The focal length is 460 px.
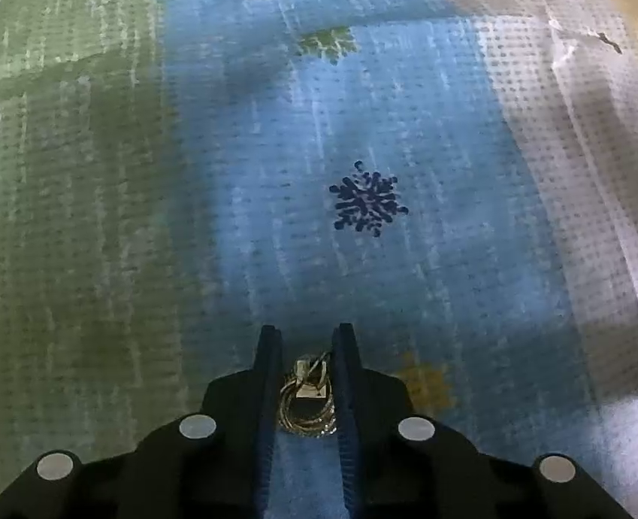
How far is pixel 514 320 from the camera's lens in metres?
0.13

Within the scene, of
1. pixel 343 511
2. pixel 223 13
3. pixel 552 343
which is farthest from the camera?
pixel 223 13

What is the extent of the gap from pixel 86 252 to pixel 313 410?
0.08 metres

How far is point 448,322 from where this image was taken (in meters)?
0.13

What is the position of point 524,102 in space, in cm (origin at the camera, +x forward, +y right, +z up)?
(15.5, 7.8, 5.8)

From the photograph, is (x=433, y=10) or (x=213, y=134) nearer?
(x=213, y=134)

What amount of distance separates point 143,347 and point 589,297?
139 mm

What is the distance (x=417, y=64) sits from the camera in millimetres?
152

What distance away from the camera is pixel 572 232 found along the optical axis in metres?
0.14

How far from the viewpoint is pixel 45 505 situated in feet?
0.17

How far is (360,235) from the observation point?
0.441 ft

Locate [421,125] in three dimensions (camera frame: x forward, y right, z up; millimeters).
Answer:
(147, 34, 44)

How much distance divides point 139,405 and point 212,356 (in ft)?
0.08

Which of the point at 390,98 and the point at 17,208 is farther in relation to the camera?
the point at 390,98

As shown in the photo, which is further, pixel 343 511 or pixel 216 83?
pixel 216 83

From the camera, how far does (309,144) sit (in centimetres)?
14.0

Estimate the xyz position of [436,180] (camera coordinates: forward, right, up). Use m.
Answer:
(0.142, 0.038, 0.025)

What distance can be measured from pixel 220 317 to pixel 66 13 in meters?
0.14

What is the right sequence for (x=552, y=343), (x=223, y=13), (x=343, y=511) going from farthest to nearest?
(x=223, y=13)
(x=552, y=343)
(x=343, y=511)

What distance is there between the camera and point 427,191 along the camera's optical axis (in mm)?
141

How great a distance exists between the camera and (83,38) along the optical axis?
5.69 inches

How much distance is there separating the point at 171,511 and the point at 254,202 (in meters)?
0.09

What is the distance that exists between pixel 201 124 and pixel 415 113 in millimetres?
70
